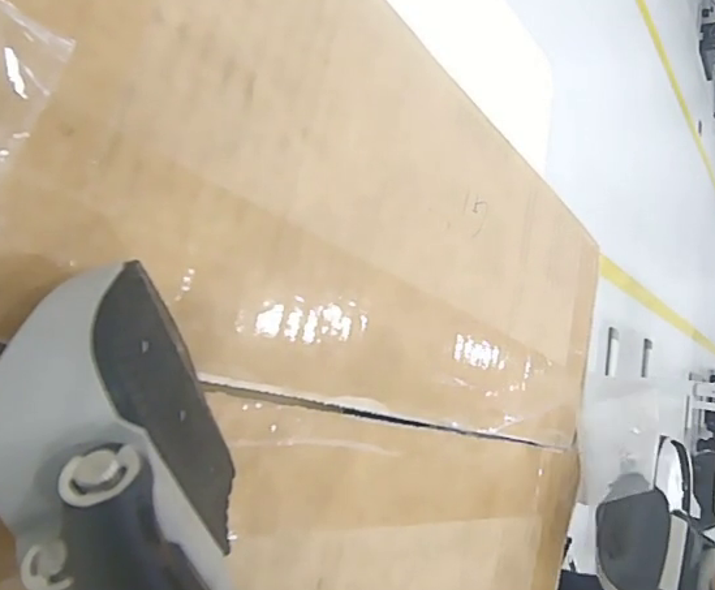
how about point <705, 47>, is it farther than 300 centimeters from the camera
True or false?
true
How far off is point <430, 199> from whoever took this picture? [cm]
about 20.8 centimeters
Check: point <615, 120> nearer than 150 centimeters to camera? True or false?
false
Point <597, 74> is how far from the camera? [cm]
about 260.8 centimeters
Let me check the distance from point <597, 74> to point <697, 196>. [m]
about 2.547 meters
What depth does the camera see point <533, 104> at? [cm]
about 65.5 centimeters
